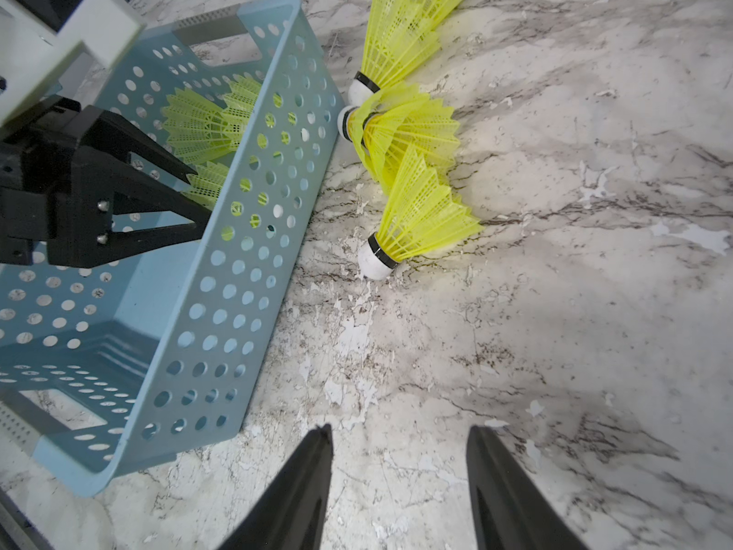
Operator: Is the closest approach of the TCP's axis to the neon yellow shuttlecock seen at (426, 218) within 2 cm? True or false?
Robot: false
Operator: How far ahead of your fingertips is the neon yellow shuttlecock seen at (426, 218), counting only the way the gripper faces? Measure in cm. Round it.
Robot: Something like 10 cm.
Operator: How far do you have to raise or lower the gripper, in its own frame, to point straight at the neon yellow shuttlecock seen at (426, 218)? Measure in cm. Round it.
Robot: Go 4 cm up.
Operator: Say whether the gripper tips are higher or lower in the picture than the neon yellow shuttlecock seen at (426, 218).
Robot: The gripper tips are lower in the picture.
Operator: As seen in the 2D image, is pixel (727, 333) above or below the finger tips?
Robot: In the 2D image, pixel (727, 333) is above the finger tips.
